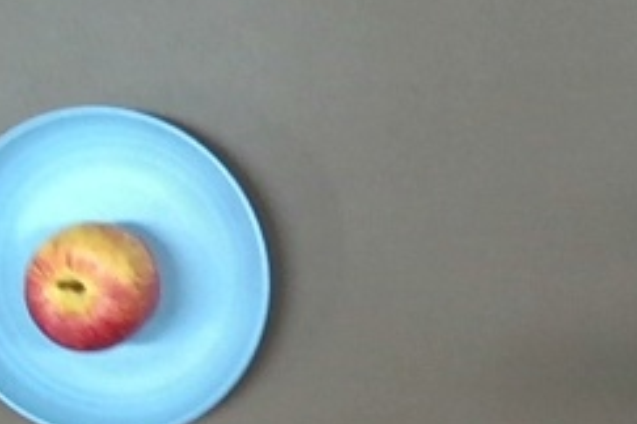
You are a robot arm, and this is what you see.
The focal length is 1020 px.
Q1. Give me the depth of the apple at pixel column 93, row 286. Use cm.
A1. It's 56.0 cm away.

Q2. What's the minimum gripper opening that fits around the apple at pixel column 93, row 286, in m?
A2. 0.074 m

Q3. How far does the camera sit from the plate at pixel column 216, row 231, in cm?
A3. It's about 60.2 cm away.

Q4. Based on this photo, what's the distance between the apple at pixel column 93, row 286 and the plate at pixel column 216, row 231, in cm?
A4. Somewhere around 8.2 cm.

